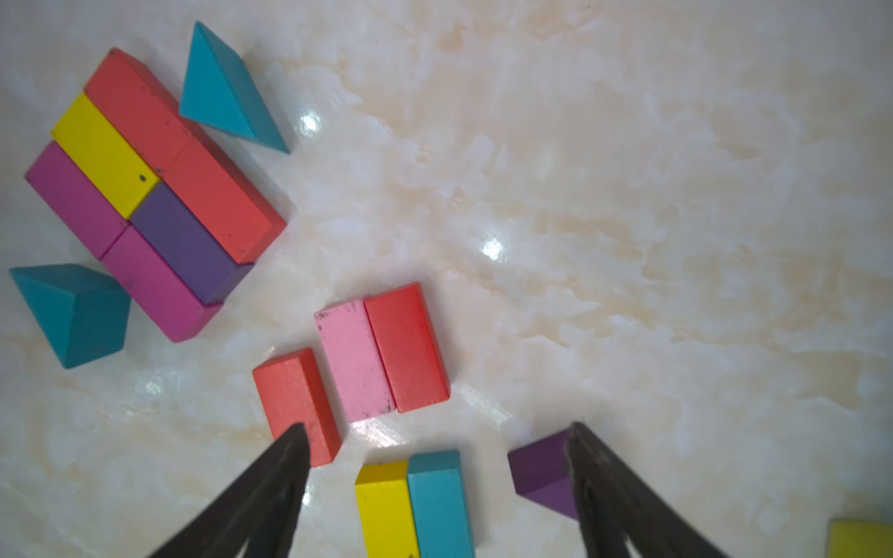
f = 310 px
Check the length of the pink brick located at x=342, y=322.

6.0 cm

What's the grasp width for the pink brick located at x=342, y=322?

2.8 cm

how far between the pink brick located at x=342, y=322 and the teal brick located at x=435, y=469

9.1 cm

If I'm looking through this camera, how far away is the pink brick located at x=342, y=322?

16.8 cm

